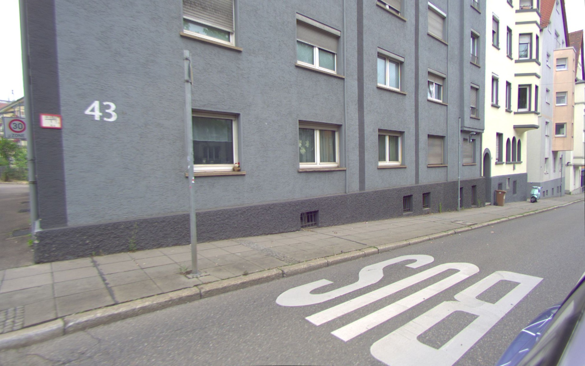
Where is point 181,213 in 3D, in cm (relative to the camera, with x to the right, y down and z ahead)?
(-208, 63, 586)

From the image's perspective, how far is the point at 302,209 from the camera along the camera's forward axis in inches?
313

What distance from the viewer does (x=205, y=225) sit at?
20.2 ft

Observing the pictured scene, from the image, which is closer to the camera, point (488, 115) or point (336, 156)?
point (336, 156)

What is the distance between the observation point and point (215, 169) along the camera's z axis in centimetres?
658

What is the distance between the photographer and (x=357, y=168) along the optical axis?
9.49m

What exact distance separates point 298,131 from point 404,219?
15.9ft

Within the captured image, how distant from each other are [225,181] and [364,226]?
426 centimetres

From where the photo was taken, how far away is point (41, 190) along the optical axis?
4497mm

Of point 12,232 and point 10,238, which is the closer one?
point 10,238

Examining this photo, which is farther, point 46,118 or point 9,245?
point 9,245

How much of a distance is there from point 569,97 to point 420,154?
27.3m

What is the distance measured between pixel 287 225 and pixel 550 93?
32.3 metres

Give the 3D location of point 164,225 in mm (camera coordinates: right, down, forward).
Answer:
(-2328, 826, 5693)

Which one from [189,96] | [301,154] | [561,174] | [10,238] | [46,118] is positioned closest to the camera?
[189,96]

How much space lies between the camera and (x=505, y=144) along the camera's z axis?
19.3 meters

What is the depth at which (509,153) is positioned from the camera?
20.6 m

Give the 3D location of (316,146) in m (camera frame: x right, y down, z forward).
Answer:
(0.79, -0.90, 8.65)

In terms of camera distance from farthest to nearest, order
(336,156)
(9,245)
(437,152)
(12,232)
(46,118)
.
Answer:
(437,152) > (336,156) > (12,232) > (9,245) > (46,118)

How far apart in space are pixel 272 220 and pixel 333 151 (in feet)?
10.4

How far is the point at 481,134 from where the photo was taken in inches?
643

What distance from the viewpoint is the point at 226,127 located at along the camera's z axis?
6.95 m

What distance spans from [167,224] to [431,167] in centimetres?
1104
